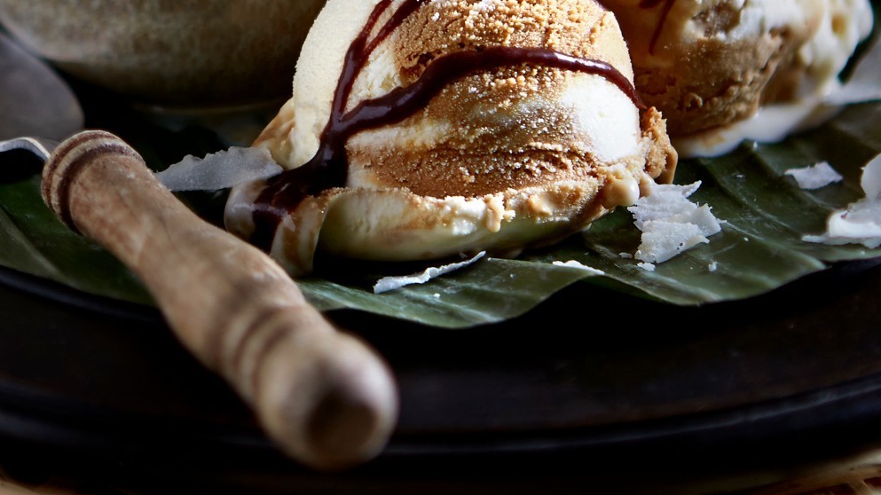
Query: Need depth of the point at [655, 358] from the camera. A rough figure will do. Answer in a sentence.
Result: The picture puts the point at [655, 358] at a depth of 13 inches.
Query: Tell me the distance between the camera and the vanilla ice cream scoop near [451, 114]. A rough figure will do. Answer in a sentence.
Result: The camera depth at the vanilla ice cream scoop near [451, 114] is 14 inches.
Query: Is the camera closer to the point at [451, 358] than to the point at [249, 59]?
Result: yes
